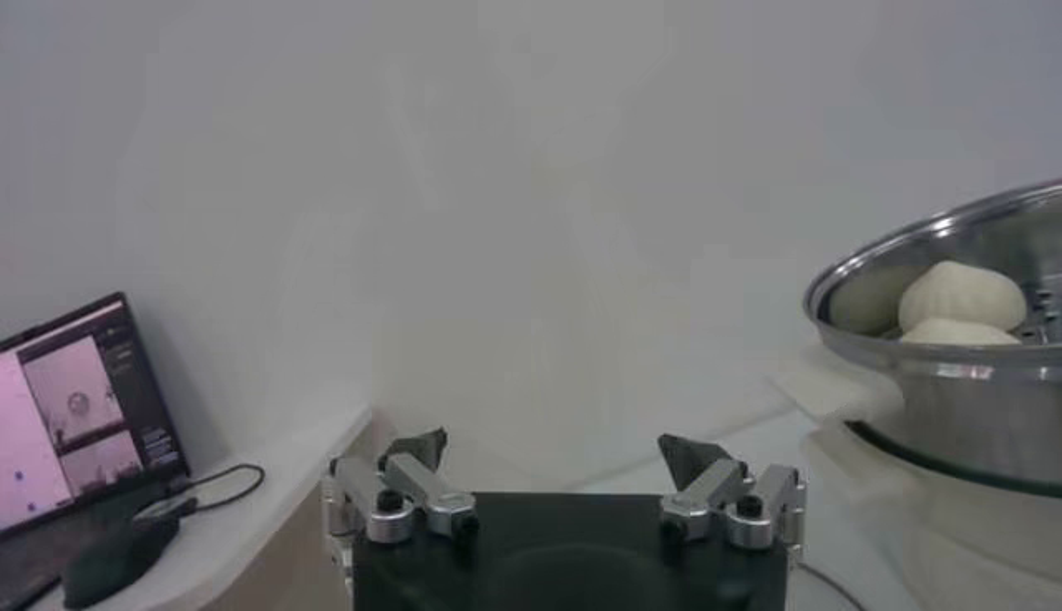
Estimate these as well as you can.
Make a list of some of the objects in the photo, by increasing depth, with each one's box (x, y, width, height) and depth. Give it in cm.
- metal steamer pot: [803, 179, 259, 317], 25.2 cm
- white steamed bun: [901, 317, 120, 28], 32.7 cm
- white steamed bun: [899, 261, 128, 69], 38.9 cm
- black computer mouse: [61, 516, 118, 93], 43.8 cm
- black laptop: [0, 294, 189, 317], 70.4 cm

